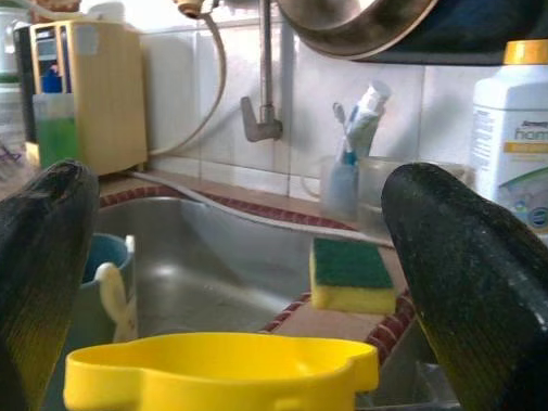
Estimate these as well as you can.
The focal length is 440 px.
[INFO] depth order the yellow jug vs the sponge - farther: The sponge.
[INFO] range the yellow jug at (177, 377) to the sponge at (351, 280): 25.9cm.
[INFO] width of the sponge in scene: 6.8cm.
